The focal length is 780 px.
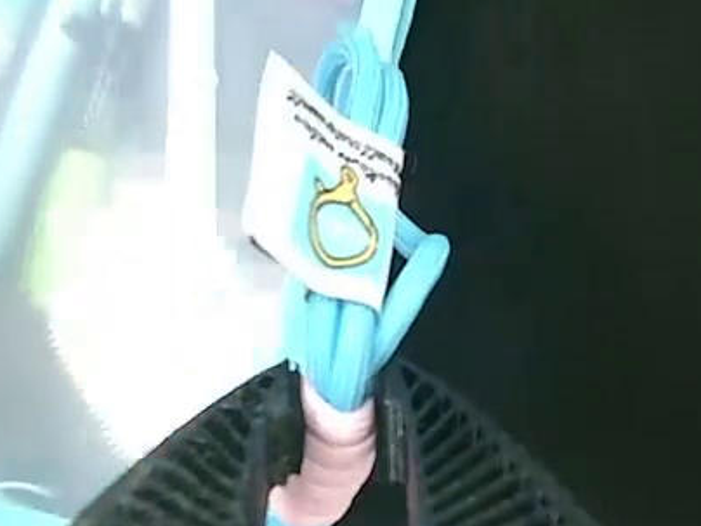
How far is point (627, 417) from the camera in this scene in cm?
25.8

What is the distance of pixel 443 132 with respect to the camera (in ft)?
0.846

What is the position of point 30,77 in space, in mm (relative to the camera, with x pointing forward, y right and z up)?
(235, -91, 53)

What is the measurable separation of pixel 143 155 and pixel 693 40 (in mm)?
183

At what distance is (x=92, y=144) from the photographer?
23.1 centimetres

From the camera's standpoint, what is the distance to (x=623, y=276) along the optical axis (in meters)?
0.259

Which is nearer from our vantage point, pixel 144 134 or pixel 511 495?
pixel 511 495

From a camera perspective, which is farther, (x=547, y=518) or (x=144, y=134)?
(x=144, y=134)

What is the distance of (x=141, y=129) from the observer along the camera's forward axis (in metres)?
0.232

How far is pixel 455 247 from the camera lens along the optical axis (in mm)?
257

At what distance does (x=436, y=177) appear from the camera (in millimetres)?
258

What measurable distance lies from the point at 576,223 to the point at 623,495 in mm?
94

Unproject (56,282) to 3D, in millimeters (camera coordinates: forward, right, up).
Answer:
(228, -83, -6)

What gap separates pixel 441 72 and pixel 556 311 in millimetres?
88

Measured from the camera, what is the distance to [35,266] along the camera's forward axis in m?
0.228

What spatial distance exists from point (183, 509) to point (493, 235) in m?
0.180

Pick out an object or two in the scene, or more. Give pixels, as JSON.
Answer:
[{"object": "teal zipper-pull cord", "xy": [340, 348]}]
